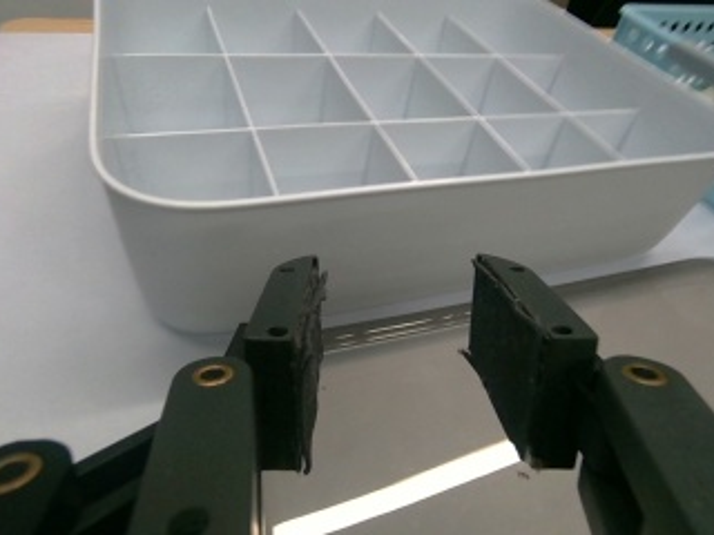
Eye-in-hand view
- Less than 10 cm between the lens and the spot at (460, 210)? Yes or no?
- No.
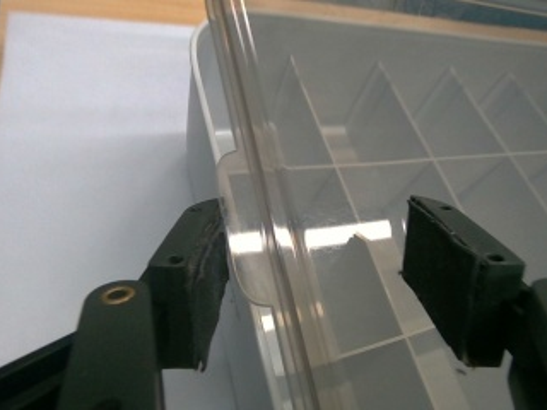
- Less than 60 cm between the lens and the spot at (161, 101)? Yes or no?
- Yes.
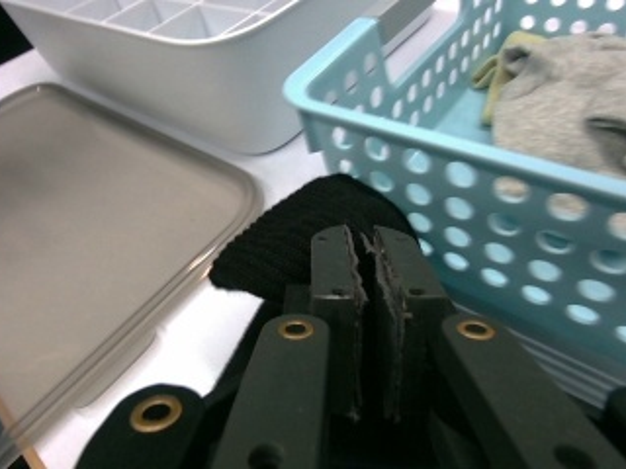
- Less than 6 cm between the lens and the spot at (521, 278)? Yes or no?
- No.
